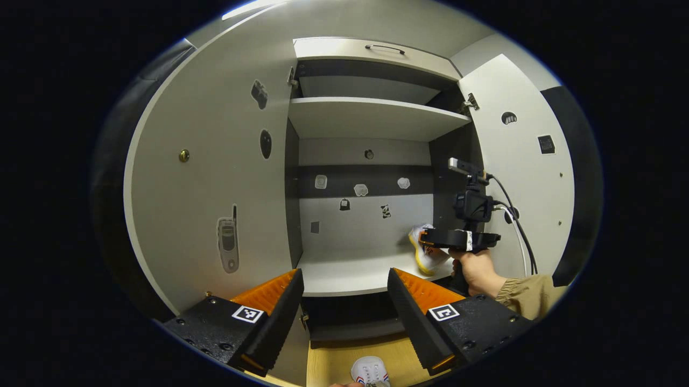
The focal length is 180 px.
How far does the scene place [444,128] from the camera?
1.440 feet

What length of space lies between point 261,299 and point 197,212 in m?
0.08

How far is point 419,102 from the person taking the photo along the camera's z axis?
0.55 metres

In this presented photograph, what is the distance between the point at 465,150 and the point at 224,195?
0.56 m

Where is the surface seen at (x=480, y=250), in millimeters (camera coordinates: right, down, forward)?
(230, 107, 210)

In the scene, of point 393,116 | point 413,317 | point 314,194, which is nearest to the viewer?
point 413,317

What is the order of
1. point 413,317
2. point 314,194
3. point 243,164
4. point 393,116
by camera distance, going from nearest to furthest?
point 413,317 < point 243,164 < point 393,116 < point 314,194

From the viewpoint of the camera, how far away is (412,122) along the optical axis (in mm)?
422

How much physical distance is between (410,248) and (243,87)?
2.055 feet

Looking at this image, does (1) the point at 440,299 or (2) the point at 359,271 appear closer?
(1) the point at 440,299

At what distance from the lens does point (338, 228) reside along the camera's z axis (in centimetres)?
57.2

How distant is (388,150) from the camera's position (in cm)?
57.3

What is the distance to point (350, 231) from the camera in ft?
1.89

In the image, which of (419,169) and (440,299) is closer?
(440,299)

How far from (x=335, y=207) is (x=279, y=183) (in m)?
0.33

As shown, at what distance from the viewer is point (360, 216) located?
0.58 metres

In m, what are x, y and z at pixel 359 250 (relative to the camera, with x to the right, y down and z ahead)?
(0.048, 0.210, 0.546)

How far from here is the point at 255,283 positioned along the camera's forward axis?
0.14 m

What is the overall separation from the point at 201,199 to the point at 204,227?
0.02 meters

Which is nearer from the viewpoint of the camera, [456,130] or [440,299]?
[440,299]

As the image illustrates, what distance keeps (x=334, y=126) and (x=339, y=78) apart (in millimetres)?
187

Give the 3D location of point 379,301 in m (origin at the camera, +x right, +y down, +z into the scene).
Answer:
(0.113, 0.395, 0.453)

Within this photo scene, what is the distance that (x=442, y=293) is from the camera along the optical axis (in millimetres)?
87
